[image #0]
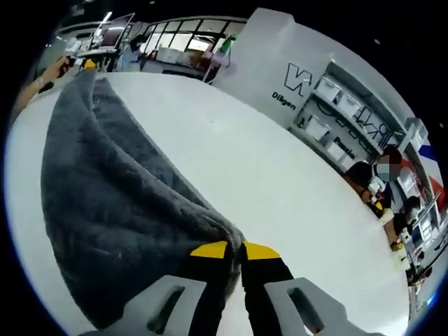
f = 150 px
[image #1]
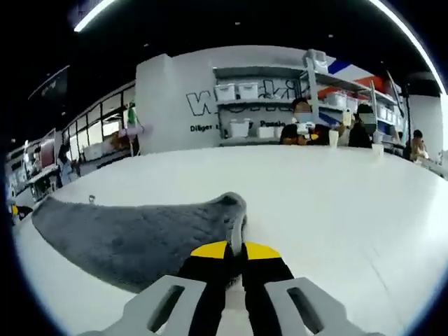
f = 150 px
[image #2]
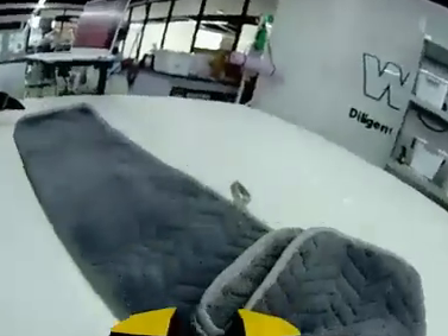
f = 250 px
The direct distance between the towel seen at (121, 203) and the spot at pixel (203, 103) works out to 0.812 meters.
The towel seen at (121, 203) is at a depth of 0.220 meters.
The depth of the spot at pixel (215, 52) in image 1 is 2.110 meters.
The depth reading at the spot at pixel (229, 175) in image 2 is 0.372 meters.
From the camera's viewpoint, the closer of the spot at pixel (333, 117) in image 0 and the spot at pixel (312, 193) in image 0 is the spot at pixel (312, 193) in image 0.
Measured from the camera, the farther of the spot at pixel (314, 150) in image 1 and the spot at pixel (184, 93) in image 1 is the spot at pixel (184, 93) in image 1.
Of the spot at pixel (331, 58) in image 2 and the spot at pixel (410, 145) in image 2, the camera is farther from the spot at pixel (331, 58) in image 2.
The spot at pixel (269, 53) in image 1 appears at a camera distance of 2.081 meters.
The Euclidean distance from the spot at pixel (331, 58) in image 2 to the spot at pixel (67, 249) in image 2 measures 2.866 meters.
